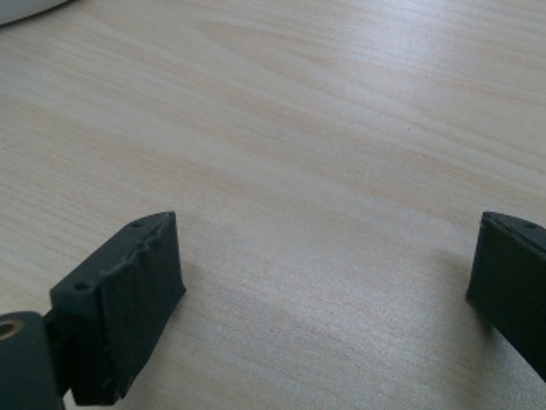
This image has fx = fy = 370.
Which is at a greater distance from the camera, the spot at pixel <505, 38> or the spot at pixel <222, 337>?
spot at pixel <505, 38>
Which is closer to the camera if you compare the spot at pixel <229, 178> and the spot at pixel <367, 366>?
spot at pixel <367, 366>
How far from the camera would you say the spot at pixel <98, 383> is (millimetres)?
64
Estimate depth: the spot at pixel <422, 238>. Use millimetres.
111
